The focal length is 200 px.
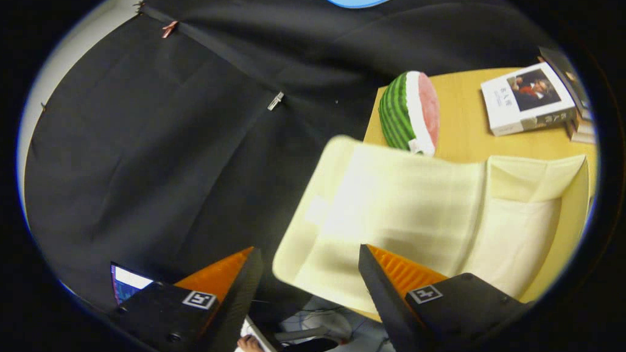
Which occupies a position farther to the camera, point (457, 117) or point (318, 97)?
point (318, 97)

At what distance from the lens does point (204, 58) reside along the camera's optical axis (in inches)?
25.32

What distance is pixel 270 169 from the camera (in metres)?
0.888

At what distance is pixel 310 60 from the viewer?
2.314 ft

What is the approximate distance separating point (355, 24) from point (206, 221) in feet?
3.400

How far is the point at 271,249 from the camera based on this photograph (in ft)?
2.867

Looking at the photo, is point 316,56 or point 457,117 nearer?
point 457,117

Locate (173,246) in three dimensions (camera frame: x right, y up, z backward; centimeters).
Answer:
(-57.9, -34.4, -63.7)

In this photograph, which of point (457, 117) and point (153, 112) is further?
point (153, 112)

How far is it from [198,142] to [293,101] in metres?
0.510

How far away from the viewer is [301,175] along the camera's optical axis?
3.199ft

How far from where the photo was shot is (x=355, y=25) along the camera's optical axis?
0.481 meters

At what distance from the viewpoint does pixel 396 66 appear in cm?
60.1

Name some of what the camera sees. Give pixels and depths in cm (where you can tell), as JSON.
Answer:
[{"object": "nearby cream plastic storage box", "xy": [403, 216]}, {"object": "yellow wooden table", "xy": [463, 124], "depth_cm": 39.2}]

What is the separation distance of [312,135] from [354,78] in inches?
15.74

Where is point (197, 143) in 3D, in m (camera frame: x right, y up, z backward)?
(-0.466, 0.147, -0.702)

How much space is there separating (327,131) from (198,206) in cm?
76.1

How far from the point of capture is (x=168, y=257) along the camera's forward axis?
612 mm
